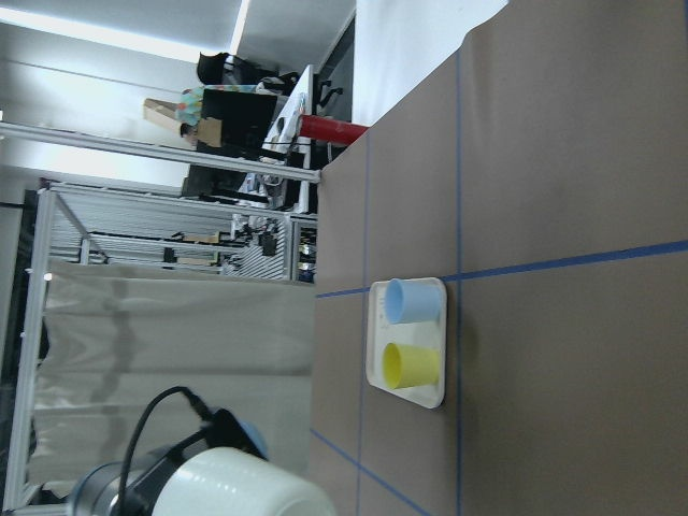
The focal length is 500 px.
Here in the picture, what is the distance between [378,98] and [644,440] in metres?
1.18

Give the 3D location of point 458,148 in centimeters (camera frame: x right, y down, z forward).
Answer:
(19.1, -18.1, 83.8)

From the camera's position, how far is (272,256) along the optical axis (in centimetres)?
230.1

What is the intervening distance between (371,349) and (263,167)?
703 millimetres

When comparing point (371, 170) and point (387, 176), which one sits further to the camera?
point (371, 170)

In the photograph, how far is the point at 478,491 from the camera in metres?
0.71

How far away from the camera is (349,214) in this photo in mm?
1315

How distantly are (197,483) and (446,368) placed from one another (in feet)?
1.85

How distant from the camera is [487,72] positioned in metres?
0.78

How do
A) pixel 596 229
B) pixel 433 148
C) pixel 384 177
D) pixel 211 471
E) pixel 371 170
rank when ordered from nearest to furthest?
pixel 211 471 < pixel 596 229 < pixel 433 148 < pixel 384 177 < pixel 371 170

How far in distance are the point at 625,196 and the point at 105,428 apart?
1885 mm

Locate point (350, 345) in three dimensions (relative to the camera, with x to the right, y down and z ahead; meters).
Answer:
(0.014, 0.220, 1.223)

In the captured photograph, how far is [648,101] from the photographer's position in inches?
19.87

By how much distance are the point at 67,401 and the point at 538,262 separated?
5.787ft

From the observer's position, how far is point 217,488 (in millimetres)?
301

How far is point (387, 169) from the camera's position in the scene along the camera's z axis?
3.628 ft

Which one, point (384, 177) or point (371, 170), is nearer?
point (384, 177)

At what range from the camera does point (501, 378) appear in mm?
684

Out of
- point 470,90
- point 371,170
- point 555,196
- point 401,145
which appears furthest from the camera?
point 371,170

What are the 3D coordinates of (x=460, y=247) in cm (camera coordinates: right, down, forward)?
(18.7, -1.4, 80.7)

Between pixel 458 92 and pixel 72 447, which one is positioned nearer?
pixel 458 92

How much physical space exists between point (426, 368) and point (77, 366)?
59.69 inches

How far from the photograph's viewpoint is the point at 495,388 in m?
0.69
